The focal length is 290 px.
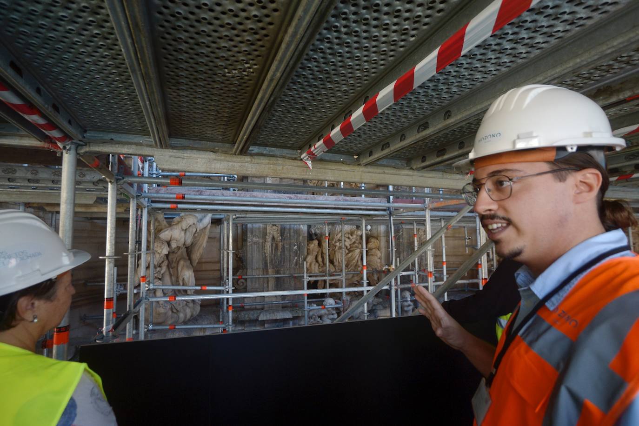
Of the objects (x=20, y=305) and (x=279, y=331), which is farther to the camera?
(x=279, y=331)

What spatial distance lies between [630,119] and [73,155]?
11.4 ft

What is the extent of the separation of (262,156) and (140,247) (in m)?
4.65

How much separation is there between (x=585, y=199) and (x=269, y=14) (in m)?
1.12

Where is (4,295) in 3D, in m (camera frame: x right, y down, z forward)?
(-1.04, 0.27, 0.95)

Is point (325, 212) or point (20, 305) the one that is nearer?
point (20, 305)

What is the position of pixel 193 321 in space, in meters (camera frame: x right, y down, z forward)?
(-3.05, 2.63, 7.04)

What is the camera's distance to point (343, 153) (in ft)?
8.20

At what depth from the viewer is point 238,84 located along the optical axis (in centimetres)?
135

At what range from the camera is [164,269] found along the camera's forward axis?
609 centimetres

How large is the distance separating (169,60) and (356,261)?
27.3 feet

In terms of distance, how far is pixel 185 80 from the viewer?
4.31ft

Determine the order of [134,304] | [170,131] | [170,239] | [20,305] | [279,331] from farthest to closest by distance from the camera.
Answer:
[170,239] > [134,304] > [170,131] > [279,331] > [20,305]

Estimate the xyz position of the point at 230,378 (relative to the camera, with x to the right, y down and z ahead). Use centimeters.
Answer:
(-48, 90, 158)

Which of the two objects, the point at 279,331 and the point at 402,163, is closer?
the point at 279,331

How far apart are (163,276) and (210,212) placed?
203cm

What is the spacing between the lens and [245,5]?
90 cm

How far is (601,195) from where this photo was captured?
35.0 inches

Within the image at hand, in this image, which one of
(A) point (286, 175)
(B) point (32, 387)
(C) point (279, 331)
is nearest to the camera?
(B) point (32, 387)

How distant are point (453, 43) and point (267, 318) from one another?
24.8 ft

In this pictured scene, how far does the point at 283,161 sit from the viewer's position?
2.38 meters

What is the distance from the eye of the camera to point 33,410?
2.39ft

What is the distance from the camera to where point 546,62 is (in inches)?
45.7
